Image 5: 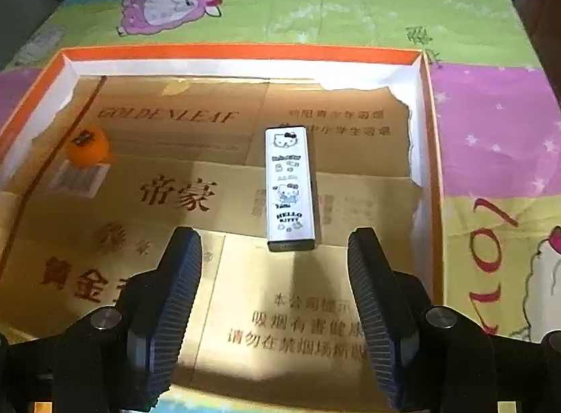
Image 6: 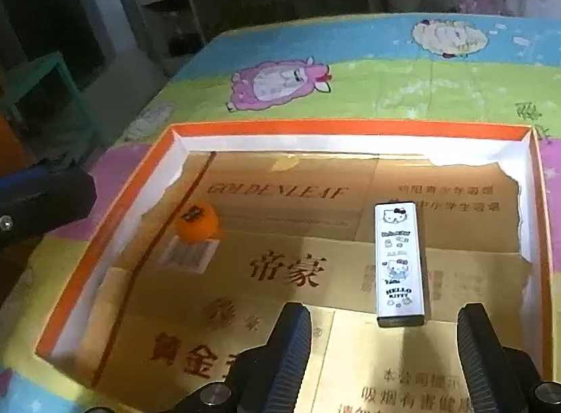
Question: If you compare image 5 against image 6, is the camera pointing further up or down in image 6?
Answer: Up.

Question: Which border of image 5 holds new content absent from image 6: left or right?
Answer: Right.

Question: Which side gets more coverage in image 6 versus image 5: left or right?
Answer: Left.

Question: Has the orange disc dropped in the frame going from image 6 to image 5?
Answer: No.

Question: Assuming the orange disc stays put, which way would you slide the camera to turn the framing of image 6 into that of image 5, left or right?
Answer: Right.

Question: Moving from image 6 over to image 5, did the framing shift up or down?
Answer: Down.

